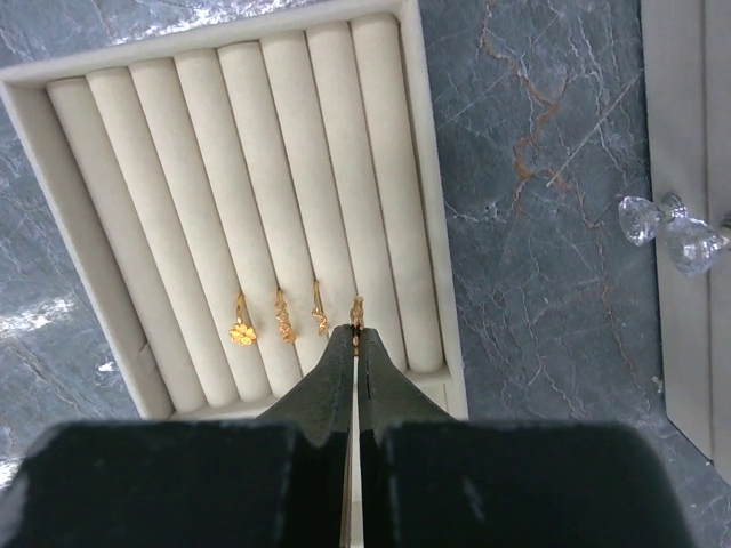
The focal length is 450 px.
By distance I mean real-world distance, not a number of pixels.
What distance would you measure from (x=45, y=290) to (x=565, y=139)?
22.8 centimetres

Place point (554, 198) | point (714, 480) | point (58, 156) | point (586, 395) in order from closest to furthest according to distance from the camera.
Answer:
point (58, 156) → point (554, 198) → point (586, 395) → point (714, 480)

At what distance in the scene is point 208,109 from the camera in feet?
0.510

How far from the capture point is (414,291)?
0.595 ft

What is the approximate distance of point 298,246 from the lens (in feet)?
0.571

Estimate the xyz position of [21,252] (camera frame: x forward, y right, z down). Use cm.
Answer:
(18.7, -14.4, -0.9)

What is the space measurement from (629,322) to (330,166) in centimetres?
15.5

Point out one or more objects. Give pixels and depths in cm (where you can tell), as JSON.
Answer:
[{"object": "gold ring", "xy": [358, 306]}, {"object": "tray", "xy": [34, 126], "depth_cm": 14.9}]

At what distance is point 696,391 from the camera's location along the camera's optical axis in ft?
0.615

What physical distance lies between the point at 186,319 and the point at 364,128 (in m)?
0.104

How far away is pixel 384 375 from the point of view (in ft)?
0.334

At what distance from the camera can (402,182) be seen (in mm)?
166

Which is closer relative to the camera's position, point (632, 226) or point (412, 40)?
point (412, 40)

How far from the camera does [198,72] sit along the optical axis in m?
0.151

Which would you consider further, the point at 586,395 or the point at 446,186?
the point at 586,395

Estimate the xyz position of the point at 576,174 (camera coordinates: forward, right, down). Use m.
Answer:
(0.181, 0.086, -0.041)

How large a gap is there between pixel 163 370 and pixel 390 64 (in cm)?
15.2

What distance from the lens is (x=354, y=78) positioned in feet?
0.502
